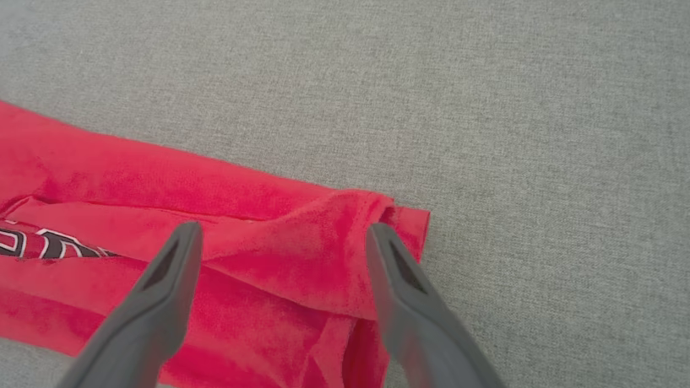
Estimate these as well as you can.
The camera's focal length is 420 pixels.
If I drew a straight line from the garment at (76, 180) to the point at (251, 182), how long would it be, in mm?
Answer: About 120 mm.
Distance of the point at (410, 282) from the lens, in mm?
Answer: About 93 mm.
how far away is the garment at (76, 180) from the camera in this shot
Use mm.
Answer: About 241 mm.
Quick one: the point at (251, 182) or the point at (348, 218), which is farther out from the camera?
Answer: The point at (251, 182).
camera to the point at (495, 75) distance pls
Use mm.
Answer: About 252 mm.
The point at (440, 65) — depth, in mm?
Answer: About 257 mm.
